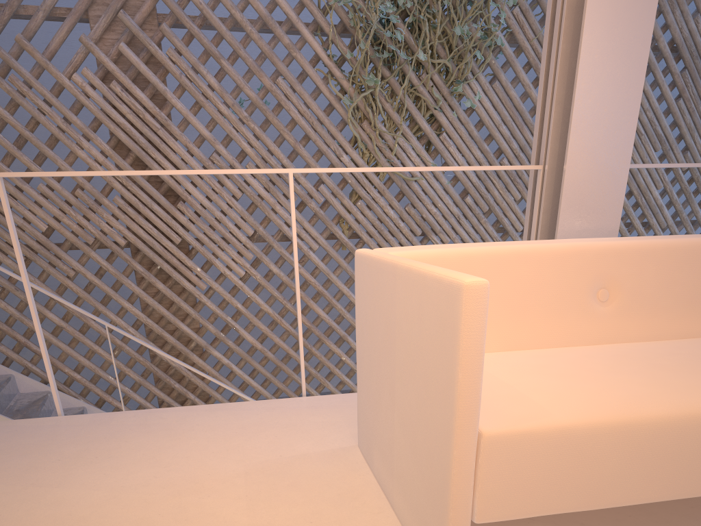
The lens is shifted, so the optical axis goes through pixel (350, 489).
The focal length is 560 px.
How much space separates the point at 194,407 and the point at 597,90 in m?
1.07

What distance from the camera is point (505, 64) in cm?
256

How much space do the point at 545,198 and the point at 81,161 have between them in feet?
10.9

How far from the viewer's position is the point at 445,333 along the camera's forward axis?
1.82ft

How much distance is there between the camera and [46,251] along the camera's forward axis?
2.28 m

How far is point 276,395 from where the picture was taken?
2879mm

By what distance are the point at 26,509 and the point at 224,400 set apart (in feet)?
6.35

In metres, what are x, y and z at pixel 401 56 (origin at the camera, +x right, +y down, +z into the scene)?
(0.21, -1.77, 2.30)

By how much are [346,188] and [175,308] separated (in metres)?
1.90

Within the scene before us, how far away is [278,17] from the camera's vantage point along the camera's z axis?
3.34m

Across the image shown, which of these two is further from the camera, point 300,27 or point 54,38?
point 300,27

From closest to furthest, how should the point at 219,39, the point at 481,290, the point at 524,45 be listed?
the point at 481,290
the point at 219,39
the point at 524,45

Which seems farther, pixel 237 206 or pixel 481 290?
pixel 237 206

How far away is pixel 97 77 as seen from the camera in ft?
6.90

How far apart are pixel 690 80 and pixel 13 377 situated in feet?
11.4

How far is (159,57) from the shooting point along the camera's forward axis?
2.13m

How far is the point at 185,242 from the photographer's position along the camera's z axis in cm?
249

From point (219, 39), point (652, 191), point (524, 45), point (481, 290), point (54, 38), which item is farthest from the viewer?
point (652, 191)

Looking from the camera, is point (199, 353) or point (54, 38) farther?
point (199, 353)

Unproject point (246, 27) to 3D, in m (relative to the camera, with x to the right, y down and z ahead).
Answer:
(-0.40, -1.78, 2.17)

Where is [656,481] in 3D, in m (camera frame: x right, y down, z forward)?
(0.34, -0.01, 0.63)

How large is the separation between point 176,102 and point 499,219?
60.9 inches

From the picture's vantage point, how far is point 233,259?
2557mm
